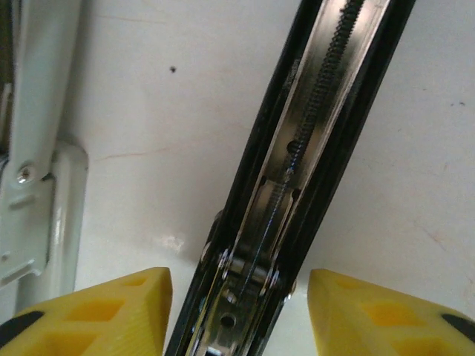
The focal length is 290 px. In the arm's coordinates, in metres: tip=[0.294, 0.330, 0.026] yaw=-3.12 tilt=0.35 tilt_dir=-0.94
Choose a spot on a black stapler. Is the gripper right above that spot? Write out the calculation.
Black stapler: pixel (296, 170)
Going straight down, the gripper lands at: (240, 282)
Error right in the image ≈ 0.016 m
Error up in the image ≈ 0.039 m
Image right, in the arm's axes = (cos(yaw), sin(yaw)) = (cos(-3.12), sin(-3.12)) = (-1.000, -0.022)
Image up, in the arm's axes = (-sin(yaw), cos(yaw)) = (0.022, -1.000)
Move = error right × image right + error up × image up = 0.016 × (-1.000, -0.022) + 0.039 × (0.022, -1.000) = (-0.015, -0.039) m
Target = tip + move = (0.294, 0.330) + (-0.015, -0.039) = (0.279, 0.291) m
Length of the move = √((-0.015)² + (-0.039)²) = 0.042 m
Lined up (within 0.02 m)? 0.042 ≥ 0.02, so no
